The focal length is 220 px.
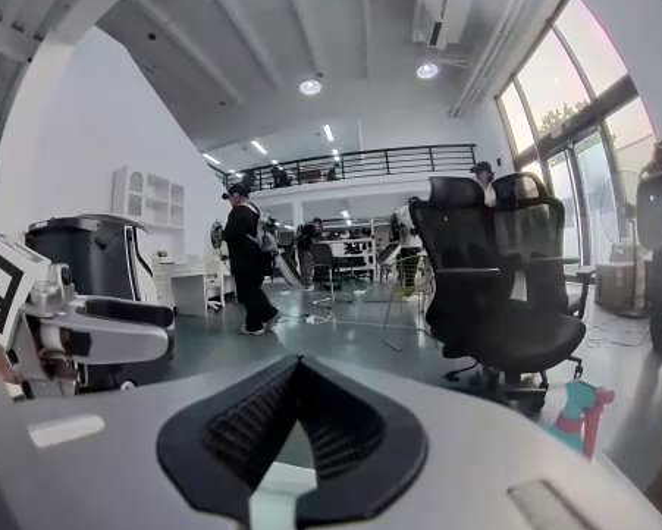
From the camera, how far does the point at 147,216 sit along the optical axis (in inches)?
81.18

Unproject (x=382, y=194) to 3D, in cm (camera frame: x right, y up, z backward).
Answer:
(133.0, 177.1, -543.9)

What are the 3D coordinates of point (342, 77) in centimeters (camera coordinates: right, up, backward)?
(45.4, 498.5, -477.3)

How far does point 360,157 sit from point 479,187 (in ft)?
17.158

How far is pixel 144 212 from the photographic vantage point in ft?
6.476

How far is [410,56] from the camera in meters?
3.887

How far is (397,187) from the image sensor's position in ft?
17.319

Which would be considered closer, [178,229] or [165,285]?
[165,285]

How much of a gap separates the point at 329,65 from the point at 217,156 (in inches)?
168.59

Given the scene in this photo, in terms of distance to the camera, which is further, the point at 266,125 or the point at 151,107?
the point at 266,125

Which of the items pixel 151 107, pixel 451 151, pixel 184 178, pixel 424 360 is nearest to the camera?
pixel 424 360

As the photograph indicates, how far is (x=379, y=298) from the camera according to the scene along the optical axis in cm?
377.1

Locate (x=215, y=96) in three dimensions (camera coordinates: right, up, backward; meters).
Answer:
(-3.156, 4.754, -4.665)

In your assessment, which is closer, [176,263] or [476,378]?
[476,378]

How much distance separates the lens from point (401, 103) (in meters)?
5.048

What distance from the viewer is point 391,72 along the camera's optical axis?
447.0 cm

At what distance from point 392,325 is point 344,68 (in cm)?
605.8

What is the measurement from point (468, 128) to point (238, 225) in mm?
6448

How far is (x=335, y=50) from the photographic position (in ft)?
13.012

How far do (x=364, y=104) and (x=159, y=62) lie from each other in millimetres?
5487

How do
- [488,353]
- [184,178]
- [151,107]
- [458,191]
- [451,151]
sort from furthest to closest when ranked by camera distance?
[451,151], [184,178], [151,107], [458,191], [488,353]

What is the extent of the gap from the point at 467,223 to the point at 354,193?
4686 millimetres

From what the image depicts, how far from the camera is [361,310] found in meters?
3.044
